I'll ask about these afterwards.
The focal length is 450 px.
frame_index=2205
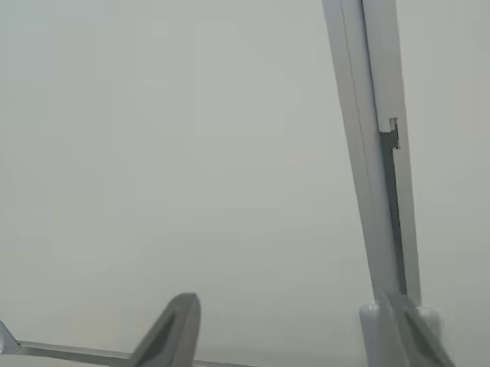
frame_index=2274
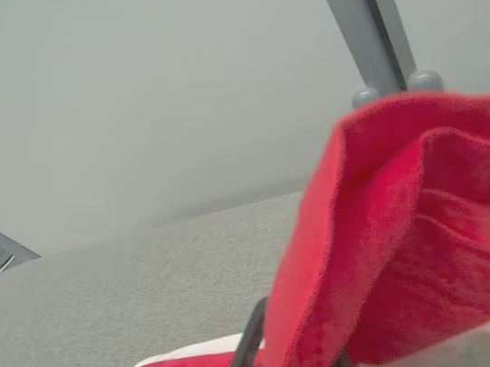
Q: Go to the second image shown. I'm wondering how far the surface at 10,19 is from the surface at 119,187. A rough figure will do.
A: 33 cm
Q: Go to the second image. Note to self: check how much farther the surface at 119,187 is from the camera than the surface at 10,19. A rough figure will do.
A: It's 24 cm farther away.
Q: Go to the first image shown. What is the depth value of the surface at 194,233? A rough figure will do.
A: The surface at 194,233 sits about 71 cm away.
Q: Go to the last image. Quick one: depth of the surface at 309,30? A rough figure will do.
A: I'd say 56 cm.
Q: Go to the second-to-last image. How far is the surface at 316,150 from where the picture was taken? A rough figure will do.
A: 55 cm from the camera.
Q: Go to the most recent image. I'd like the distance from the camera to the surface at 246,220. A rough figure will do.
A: I'd estimate 36 cm.
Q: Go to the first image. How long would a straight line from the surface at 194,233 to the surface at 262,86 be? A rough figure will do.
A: Close to 26 cm.
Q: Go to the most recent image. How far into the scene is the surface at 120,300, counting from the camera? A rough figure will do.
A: The camera is 37 cm from the surface at 120,300.
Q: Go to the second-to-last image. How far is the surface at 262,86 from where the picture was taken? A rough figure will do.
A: Approximately 55 cm.
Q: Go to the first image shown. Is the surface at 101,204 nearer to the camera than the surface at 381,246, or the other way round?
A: The closer one is the surface at 381,246.
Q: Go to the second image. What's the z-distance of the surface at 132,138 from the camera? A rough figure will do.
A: 78 cm, roughly.
